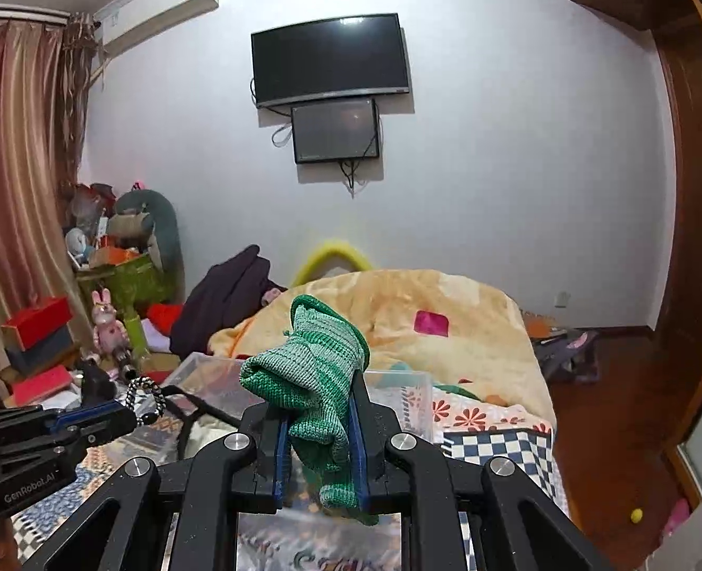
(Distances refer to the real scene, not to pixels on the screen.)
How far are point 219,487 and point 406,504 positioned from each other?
0.044 metres

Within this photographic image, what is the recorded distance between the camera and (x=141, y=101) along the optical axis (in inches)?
56.01

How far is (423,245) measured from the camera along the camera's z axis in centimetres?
157.1

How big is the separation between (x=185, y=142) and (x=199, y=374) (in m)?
1.653

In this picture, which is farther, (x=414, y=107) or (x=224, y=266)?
(x=414, y=107)

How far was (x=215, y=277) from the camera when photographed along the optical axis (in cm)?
98.9

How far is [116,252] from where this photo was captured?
131.8 centimetres

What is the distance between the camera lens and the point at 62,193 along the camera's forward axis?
1.364 meters

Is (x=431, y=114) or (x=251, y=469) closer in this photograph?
(x=251, y=469)

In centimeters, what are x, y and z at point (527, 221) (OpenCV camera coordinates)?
(90.2, -32.9, 145.4)

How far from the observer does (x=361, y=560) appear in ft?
0.577

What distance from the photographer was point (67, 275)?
127.6 cm

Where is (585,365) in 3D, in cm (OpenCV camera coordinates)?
(114.3, 35.7, 122.5)

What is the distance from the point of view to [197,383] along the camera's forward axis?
0.318 m

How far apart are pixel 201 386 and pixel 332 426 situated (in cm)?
29.6

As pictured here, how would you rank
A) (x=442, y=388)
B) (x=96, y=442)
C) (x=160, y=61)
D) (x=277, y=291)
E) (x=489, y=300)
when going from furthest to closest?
(x=160, y=61) → (x=277, y=291) → (x=489, y=300) → (x=442, y=388) → (x=96, y=442)

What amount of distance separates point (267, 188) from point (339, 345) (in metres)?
1.586
